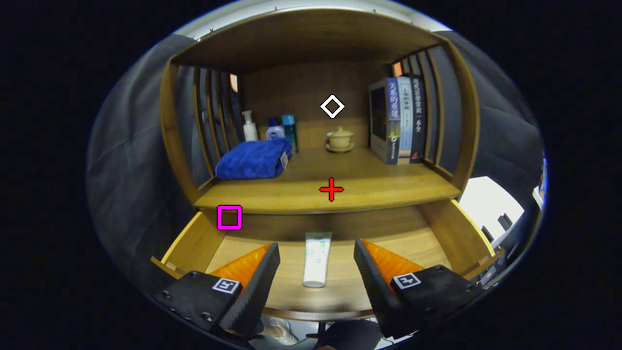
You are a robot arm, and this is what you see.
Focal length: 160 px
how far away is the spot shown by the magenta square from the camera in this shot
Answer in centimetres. 35.7 cm
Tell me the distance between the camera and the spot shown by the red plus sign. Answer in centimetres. 29.4 cm
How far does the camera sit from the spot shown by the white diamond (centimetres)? 50.6 cm
